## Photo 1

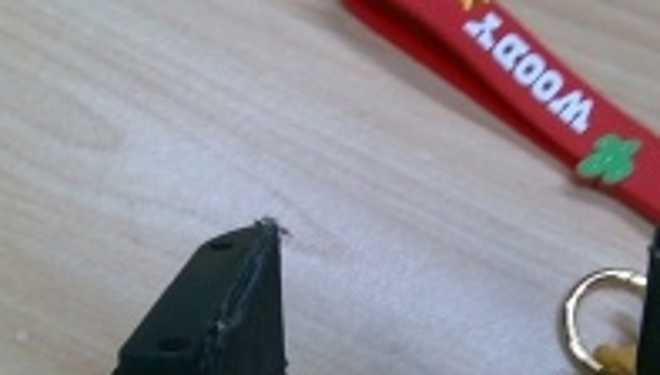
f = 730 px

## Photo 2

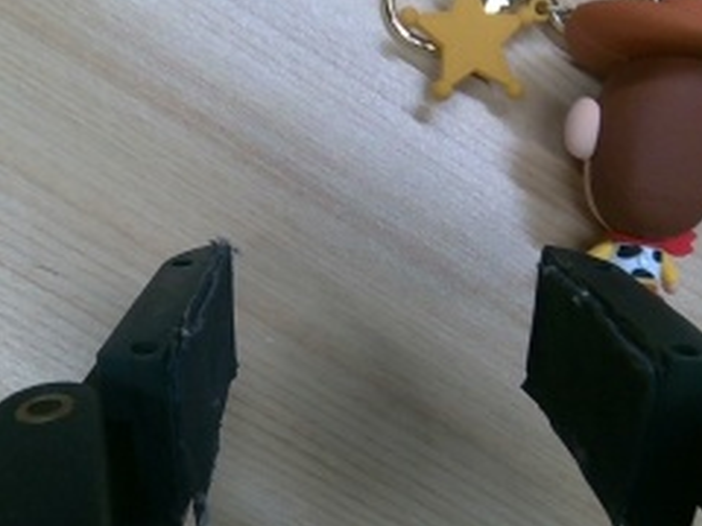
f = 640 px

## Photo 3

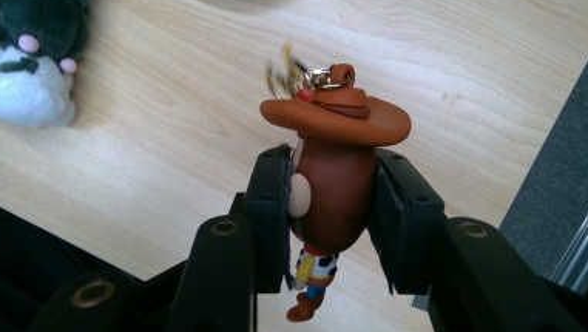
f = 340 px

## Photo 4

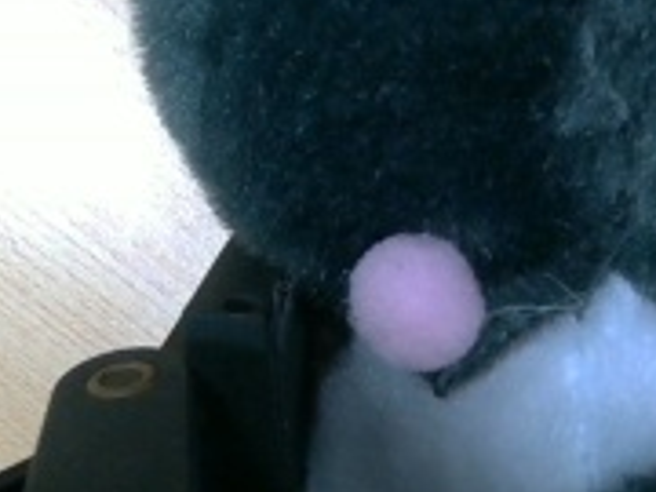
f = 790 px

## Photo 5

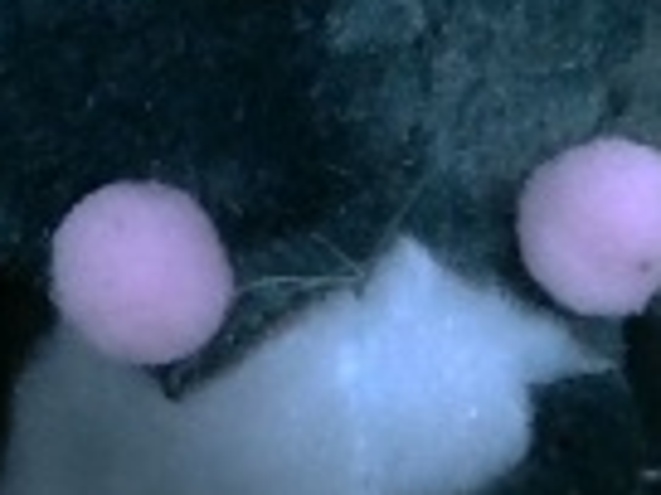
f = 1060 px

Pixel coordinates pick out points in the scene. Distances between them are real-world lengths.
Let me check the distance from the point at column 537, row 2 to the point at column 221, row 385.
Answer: 0.03 m
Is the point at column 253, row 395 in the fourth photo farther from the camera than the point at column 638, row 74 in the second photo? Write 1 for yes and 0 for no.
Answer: 0
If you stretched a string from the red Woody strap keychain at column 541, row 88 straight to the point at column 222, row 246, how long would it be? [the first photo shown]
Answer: 0.08 m
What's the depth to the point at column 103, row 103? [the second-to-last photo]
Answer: 0.16 m
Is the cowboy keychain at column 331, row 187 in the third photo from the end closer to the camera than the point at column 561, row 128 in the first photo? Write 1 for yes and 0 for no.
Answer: 1
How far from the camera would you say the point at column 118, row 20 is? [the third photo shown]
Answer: 0.26 m
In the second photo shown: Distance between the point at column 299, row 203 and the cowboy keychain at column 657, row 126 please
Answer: 0.07 m
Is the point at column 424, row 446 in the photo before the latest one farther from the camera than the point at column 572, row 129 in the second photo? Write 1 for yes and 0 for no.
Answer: 0
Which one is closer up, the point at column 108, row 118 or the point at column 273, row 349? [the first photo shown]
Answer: The point at column 273, row 349
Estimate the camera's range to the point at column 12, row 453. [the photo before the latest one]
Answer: 0.18 m
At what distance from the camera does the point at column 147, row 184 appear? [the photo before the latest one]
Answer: 0.16 m
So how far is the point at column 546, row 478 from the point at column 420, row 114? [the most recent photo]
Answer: 0.03 m
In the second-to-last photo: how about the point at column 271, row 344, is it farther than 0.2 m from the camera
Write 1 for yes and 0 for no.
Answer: 0
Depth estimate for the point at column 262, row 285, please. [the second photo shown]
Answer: 0.13 m
